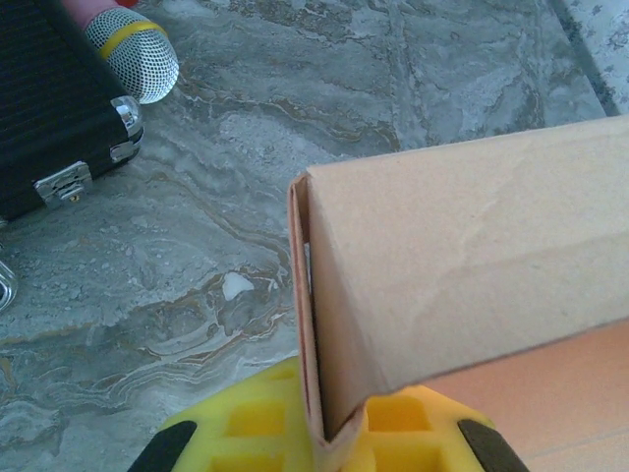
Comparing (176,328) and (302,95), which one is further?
(302,95)

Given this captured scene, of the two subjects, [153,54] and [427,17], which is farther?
[427,17]

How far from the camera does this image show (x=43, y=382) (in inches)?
8.39

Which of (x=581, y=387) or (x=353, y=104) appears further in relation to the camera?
(x=353, y=104)

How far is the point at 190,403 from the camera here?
0.24 metres

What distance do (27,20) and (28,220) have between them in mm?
108

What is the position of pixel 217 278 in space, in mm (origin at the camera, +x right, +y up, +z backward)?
(-70, -29, -266)

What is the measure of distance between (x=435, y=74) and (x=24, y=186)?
0.38 metres

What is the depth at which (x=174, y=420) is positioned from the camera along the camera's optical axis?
64 mm

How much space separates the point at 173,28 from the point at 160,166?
114 millimetres

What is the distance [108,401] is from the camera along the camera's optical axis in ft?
0.73

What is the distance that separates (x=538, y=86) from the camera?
0.49m

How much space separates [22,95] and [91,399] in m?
0.17

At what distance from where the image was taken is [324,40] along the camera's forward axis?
1.158ft

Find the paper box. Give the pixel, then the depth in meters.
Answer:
[462,266], 0.050 meters

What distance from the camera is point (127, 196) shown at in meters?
0.25

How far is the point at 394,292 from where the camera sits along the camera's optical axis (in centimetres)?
4.8

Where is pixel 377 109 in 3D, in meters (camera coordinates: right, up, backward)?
(0.055, 0.119, -0.362)
